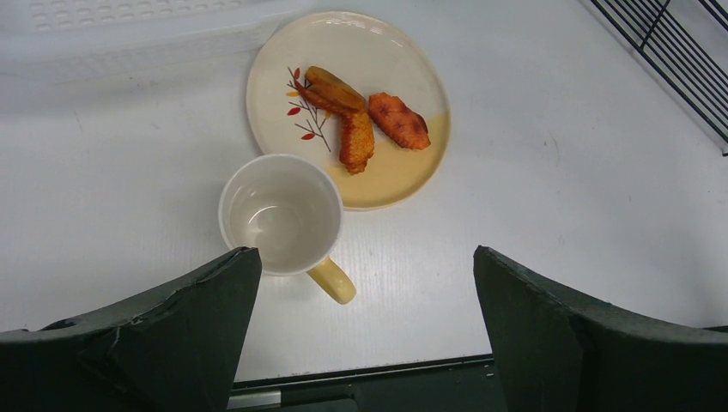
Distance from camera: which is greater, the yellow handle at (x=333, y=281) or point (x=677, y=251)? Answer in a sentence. Between the yellow handle at (x=333, y=281) and point (x=677, y=251), the one lying at greater depth is point (x=677, y=251).
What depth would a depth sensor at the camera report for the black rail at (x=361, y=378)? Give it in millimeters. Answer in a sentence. From where the picture was taken, the black rail at (x=361, y=378) is about 342 millimetres away.
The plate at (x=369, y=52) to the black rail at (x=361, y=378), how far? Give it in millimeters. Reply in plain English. Straight-line distance, the plate at (x=369, y=52) to the black rail at (x=361, y=378): 325 millimetres.
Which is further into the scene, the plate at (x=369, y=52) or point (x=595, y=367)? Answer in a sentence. Of the plate at (x=369, y=52) and point (x=595, y=367), the more remote from the camera is the plate at (x=369, y=52).
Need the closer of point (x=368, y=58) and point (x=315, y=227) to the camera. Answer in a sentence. Of the two, point (x=368, y=58) and point (x=315, y=227), the one nearest the camera is point (x=315, y=227).
